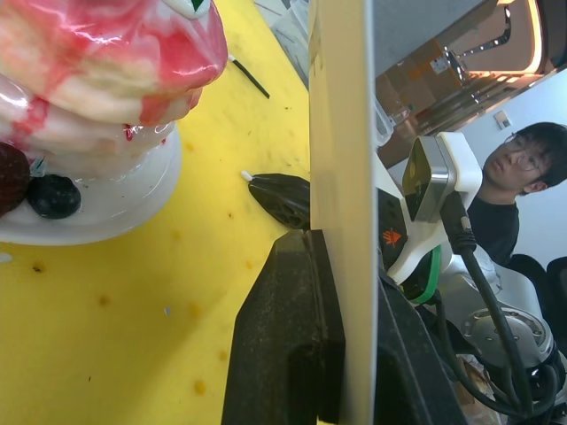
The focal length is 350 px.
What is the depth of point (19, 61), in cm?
8.1
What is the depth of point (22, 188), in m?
0.096
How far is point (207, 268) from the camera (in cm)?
16.4
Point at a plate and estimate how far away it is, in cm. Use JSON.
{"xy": [119, 204], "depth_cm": 12.7}
